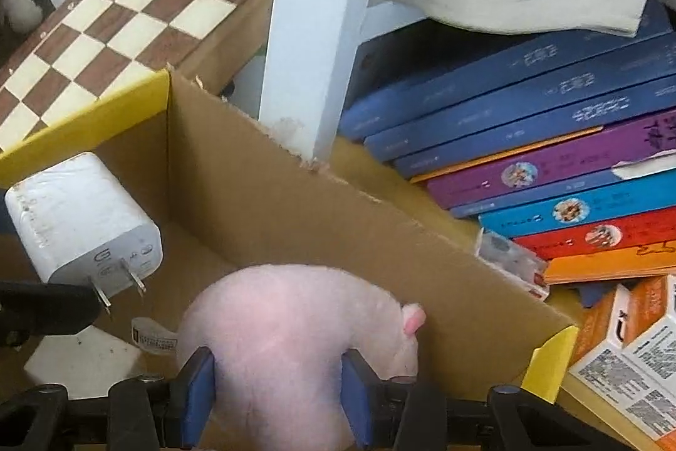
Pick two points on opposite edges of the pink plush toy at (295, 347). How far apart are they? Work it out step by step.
True size ≈ 6.3 cm
Endpoints: (228, 431), (354, 275)
Size in the image = √((354 - 228)² + (431 - 275)²) = 201 px
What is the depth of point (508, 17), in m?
0.172
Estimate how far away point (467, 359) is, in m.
0.200
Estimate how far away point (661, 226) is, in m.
0.202
